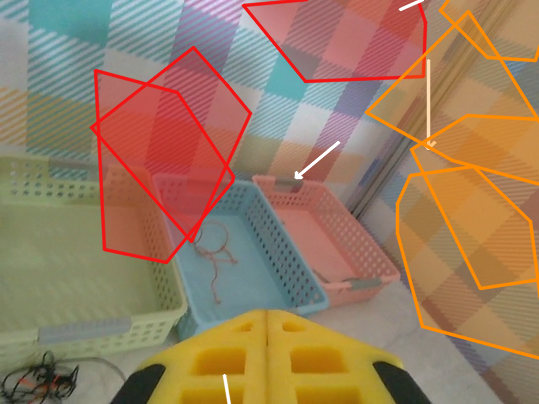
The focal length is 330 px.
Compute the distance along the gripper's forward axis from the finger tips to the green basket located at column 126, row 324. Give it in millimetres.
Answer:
178 mm.
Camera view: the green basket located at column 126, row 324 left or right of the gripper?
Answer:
Left.
